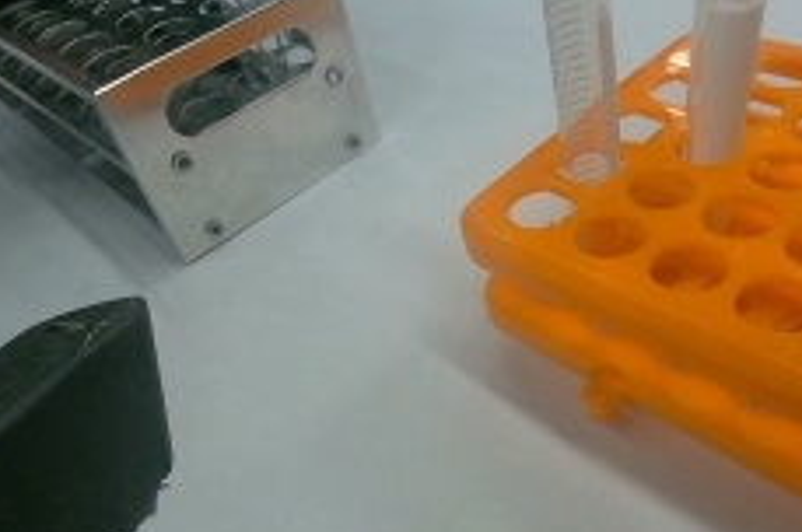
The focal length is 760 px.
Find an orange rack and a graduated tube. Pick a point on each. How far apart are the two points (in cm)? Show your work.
Orange rack: at (730, 285), depth ≈ 17.1 cm
Graduated tube: at (733, 22), depth ≈ 17.7 cm
Offset in the image plane ≈ 6.2 cm
Depth offset = 17.7 − 17.1 = 0.6 cm
Straight-line distance = √(offset in the image plane² + depth offset²) = √(6.2² + 0.6²) = 6.2 cm
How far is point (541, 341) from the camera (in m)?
0.21
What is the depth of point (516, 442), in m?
0.21
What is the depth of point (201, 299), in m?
0.28
